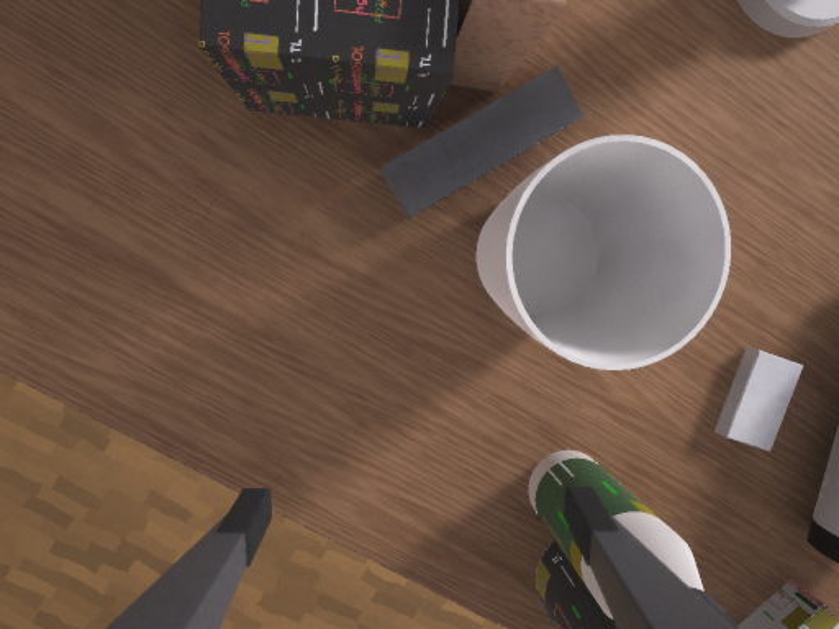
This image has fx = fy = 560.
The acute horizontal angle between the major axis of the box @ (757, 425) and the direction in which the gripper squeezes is 71°.
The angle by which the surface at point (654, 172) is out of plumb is 3°.
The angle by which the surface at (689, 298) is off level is 87°.
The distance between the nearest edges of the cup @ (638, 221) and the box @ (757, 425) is 11 cm.
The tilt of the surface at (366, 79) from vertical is 0°.
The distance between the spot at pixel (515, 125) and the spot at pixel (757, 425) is 24 cm.
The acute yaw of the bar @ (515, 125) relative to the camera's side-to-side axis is 30°.
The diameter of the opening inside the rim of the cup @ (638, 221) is 9 cm.
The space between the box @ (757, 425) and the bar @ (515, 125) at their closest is 18 cm.
